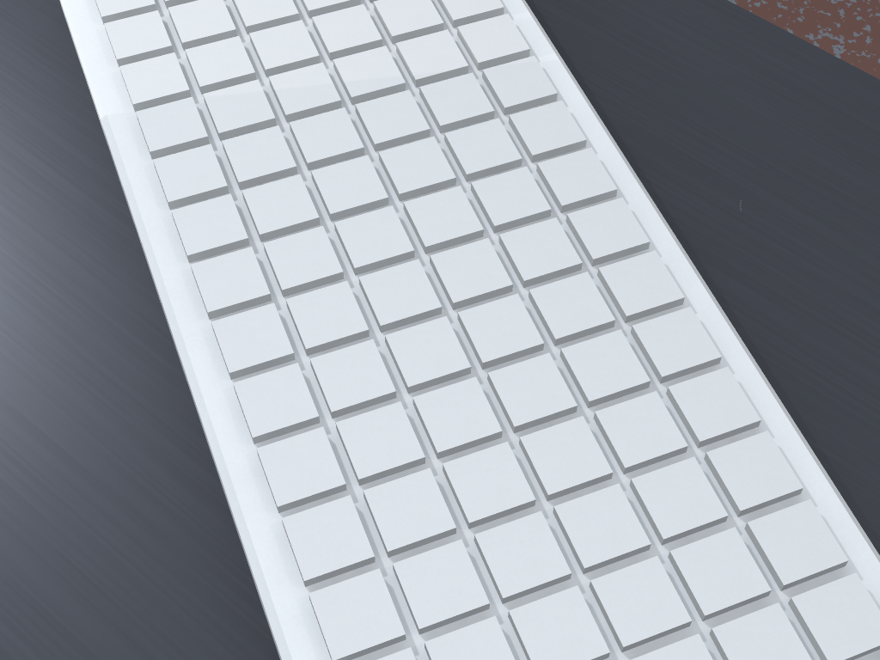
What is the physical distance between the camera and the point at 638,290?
0.33 meters

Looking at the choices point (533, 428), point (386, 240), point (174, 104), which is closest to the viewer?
point (533, 428)

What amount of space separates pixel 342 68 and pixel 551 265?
0.09 m

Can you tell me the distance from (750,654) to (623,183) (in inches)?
5.23

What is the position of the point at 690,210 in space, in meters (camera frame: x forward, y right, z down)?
(0.363, 0.069, -0.033)

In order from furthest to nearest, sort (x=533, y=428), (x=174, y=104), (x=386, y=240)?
(x=174, y=104), (x=386, y=240), (x=533, y=428)

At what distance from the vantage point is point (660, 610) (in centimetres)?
27.7

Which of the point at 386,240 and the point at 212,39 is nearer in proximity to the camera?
the point at 386,240

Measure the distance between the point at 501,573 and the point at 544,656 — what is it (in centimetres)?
2.0

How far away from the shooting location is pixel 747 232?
359 millimetres

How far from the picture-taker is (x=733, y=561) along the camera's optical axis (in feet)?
0.93

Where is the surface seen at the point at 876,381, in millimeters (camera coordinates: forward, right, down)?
(331, 110, 13)

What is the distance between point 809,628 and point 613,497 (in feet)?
0.16

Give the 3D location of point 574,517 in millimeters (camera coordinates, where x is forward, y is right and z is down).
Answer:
(289, 30, 41)

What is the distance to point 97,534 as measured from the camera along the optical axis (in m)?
0.30

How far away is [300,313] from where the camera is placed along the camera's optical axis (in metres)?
0.32

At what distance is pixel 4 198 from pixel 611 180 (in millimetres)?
167

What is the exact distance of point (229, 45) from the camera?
37.5 cm

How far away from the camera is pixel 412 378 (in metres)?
0.31

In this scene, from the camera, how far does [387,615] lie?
0.904 feet

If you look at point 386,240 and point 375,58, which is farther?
point 375,58

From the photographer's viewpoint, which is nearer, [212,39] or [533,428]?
[533,428]

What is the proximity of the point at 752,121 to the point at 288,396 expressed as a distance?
166mm
